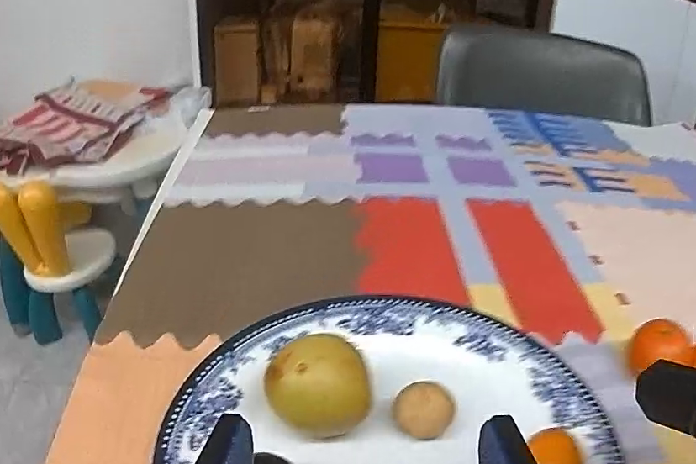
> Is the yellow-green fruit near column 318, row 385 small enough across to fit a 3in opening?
Yes.
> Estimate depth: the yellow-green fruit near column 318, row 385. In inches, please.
About 8.5in.
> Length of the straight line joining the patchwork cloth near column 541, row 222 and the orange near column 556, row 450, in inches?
About 10.2in.
